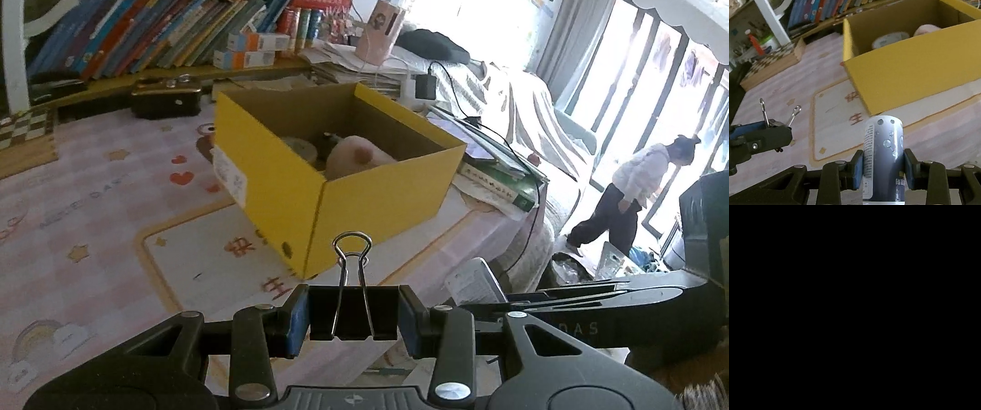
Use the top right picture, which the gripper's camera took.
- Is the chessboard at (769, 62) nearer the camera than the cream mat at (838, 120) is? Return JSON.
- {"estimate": false}
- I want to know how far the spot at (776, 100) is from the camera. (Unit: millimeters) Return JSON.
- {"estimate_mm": 518}
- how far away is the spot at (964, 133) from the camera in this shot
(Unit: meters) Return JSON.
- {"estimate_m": 0.257}
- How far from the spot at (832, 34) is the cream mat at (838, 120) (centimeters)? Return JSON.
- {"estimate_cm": 47.2}
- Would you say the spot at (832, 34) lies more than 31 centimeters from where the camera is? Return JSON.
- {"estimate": true}
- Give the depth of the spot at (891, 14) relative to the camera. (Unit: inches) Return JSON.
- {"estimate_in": 15.8}
